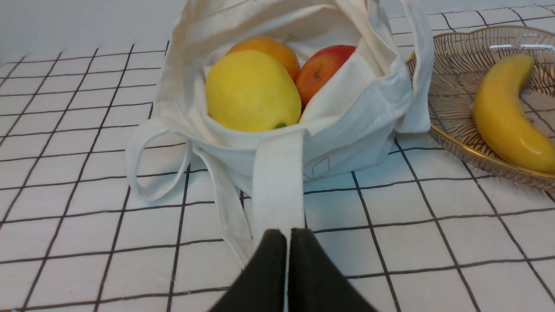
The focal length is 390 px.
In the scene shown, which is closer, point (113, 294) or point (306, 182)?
point (113, 294)

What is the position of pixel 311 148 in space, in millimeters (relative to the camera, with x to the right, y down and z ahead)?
(21, -8, 257)

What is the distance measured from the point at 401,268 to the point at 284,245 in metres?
0.187

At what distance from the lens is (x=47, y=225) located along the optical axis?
0.308 meters

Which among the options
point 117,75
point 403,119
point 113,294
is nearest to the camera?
point 113,294

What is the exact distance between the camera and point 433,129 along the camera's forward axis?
0.313 metres

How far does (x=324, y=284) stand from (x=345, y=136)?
0.183 meters

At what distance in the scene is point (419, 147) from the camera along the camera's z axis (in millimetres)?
350

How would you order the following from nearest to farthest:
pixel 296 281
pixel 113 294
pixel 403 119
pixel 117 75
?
pixel 296 281 < pixel 113 294 < pixel 403 119 < pixel 117 75

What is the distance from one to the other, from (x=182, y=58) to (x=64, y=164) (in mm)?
148

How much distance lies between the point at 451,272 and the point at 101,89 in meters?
0.407

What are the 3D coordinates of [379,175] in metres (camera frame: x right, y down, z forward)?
(0.084, 0.012, 0.328)

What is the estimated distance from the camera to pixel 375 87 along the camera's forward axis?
0.255m

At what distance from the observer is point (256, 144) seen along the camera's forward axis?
0.251 metres

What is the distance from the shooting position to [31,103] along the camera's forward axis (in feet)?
1.443

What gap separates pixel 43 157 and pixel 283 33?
0.839 ft

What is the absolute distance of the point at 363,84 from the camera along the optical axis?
11.07 inches

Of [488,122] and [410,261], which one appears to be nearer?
[410,261]

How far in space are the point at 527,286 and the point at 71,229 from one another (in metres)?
0.325

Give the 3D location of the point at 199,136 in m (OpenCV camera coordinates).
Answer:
(-0.057, -0.018, 0.282)

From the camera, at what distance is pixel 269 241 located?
0.104 meters

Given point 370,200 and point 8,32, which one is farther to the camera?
point 8,32

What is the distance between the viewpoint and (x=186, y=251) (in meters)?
0.284
